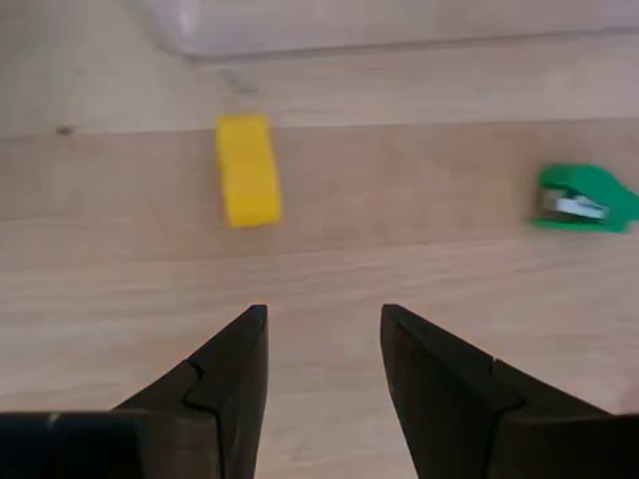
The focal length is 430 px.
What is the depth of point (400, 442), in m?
0.188
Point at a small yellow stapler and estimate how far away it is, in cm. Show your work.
Location: (249, 169)
Edge pixels: (241, 114), (255, 225)
Apparent size = sqrt((255 - 241)^2 + (225 - 114)^2) = 112 px
Actual size ≈ 3.8 cm
Distance = focal length * actual size / apparent size = 430 * 3.8 / 112 = 14.6 cm
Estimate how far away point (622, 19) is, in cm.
17.0
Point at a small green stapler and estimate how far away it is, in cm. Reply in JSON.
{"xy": [586, 200], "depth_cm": 16.9}
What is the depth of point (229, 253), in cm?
16.4
